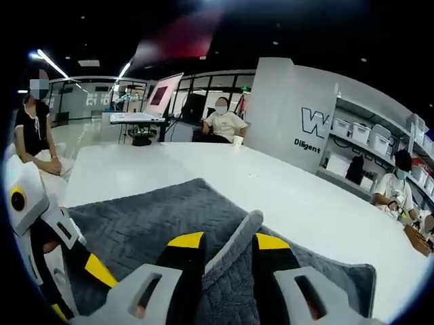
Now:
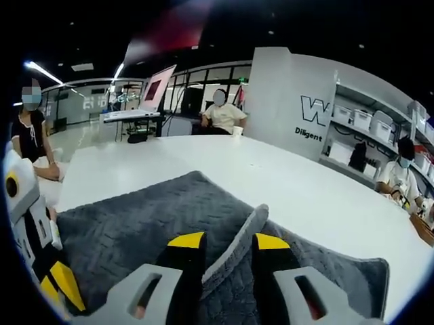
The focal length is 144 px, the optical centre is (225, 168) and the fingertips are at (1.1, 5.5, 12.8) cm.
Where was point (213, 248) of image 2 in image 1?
[214, 248]
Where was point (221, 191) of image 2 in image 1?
[221, 197]
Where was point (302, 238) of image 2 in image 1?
[293, 243]
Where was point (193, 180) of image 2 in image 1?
[197, 186]
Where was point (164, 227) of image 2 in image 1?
[171, 227]
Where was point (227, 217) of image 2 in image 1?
[227, 221]
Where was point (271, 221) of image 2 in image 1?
[265, 226]
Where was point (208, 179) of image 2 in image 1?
[210, 186]
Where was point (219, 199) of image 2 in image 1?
[219, 205]
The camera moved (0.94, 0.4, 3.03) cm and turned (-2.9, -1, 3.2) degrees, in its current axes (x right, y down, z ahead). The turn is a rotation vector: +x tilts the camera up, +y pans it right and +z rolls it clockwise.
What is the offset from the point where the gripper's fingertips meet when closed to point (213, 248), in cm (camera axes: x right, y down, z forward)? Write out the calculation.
Same point in image 1: (214, 248)
Lens distortion: too large to triangulate
Estimated depth ≈ 15.9 cm
Right of the camera ≈ -1.5 cm
Down from the camera ≈ 10.0 cm
Offset = (right, down, depth) − fingertips = (-1.5, 10.0, 15.9) − (1.1, 5.5, 12.8) = (-2.6, 4.5, 3.1) cm
If I closed now, would that point be between the fingertips? no
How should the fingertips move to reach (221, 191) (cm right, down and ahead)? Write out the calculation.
Same point in image 1: (221, 197)
Lens distortion: small
Corrected for the turn = (221, 197) rotated by (2.9, 1, -3.2) degrees = (225, 190)
Parallax in x = 225 − 221 = 4 px, too small to triangulate
Estimated depth ≈ 28.9 cm
Right of the camera = (x − centre x) × depth ÷ focal length = (221 − 225) × 28.9 ÷ 144 = -0.8 cm
Down from the camera = (y − centre y) × depth ÷ focal length = (191 − 168) × 28.9 ÷ 144 = 4.6 cm
Offset = (right, down, depth) − fingertips = (-0.8, 4.6, 28.9) − (1.1, 5.5, 12.8) = (-1.9, -0.9, 16.1) cm
If I closed now, would that point be between the fingertips? no
